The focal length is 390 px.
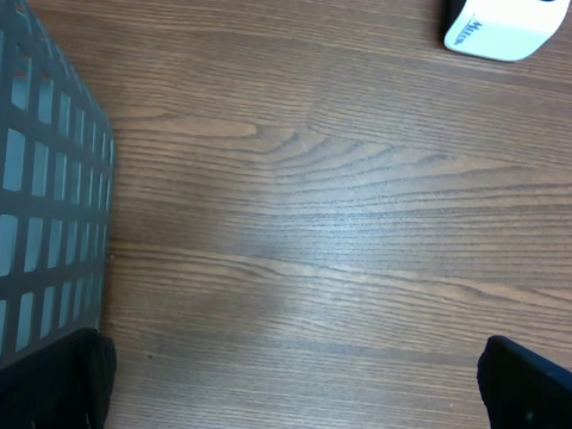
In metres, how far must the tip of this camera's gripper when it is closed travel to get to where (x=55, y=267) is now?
0.177

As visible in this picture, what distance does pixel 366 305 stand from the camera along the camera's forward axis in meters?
0.361

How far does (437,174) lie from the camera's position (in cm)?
37.4

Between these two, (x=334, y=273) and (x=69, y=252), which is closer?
(x=69, y=252)

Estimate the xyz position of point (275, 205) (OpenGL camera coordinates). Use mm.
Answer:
(-9, 8, -361)

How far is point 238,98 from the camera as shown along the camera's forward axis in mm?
366

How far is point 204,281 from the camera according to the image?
0.352 meters

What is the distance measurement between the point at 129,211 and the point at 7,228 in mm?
188

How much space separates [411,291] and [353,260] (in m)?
0.064

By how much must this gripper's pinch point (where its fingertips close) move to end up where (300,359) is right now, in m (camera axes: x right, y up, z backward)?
(0.013, -0.099, -0.259)

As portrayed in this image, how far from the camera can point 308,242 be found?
1.185ft

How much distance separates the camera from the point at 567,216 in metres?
0.381

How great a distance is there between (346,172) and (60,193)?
9.41 inches

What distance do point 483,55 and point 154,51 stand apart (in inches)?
12.55

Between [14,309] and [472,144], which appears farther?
[472,144]

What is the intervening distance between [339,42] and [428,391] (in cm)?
34.6

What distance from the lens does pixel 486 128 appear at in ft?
1.251

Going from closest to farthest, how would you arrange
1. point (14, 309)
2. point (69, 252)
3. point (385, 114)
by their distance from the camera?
point (14, 309) < point (69, 252) < point (385, 114)

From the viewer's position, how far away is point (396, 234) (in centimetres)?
36.8

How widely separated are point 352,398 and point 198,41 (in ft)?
1.196

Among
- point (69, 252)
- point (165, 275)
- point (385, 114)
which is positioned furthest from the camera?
point (385, 114)

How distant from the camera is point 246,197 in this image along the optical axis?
0.360 m

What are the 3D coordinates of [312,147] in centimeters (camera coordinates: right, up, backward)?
(2.6, 6.4, -36.8)

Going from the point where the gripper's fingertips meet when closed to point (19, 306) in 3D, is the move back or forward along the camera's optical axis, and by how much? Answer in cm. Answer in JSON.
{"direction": "forward", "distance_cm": 8.4}

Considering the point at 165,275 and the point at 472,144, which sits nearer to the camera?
the point at 165,275

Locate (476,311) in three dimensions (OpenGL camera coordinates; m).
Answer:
(0.184, -0.094, -0.368)

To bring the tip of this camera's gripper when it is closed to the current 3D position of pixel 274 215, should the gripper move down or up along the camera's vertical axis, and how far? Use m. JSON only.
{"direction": "up", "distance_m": 0.033}
